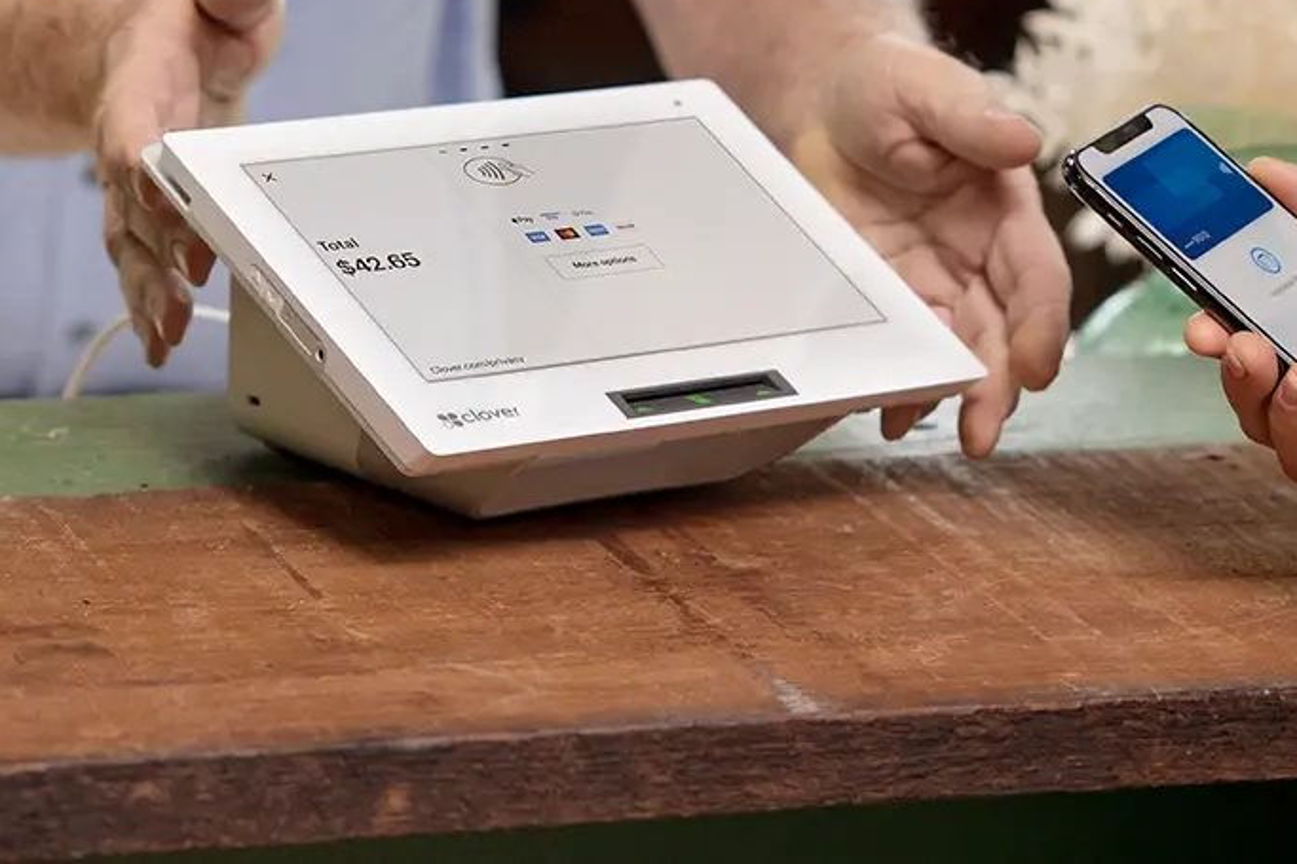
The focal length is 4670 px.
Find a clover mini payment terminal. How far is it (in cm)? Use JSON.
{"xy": [549, 299], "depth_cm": 125.0}
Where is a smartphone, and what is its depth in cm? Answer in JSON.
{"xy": [1282, 291], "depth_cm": 123.6}
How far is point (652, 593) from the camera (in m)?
1.200
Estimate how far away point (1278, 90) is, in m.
1.593
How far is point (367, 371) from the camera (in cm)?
120.6
